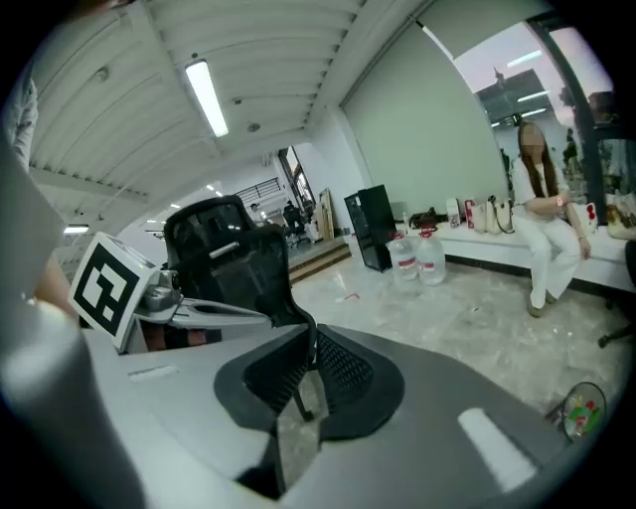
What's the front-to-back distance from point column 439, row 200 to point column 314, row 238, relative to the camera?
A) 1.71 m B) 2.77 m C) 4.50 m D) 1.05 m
B
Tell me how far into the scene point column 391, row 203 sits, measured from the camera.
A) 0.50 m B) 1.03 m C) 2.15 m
C
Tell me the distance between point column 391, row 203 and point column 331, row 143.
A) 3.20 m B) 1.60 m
B
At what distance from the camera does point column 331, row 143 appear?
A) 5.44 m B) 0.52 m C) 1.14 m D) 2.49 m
D
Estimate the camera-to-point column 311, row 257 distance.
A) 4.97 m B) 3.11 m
B
